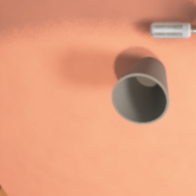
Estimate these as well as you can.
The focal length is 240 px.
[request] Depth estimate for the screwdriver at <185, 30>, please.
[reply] About 26.5 centimetres.
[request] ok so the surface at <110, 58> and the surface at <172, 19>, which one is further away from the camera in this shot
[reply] The surface at <110, 58>.
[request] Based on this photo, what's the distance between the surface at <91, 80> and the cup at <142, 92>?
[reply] About 8.8 centimetres.
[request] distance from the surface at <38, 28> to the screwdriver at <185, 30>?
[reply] About 22.1 centimetres.
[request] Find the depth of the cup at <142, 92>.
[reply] About 32.6 centimetres.
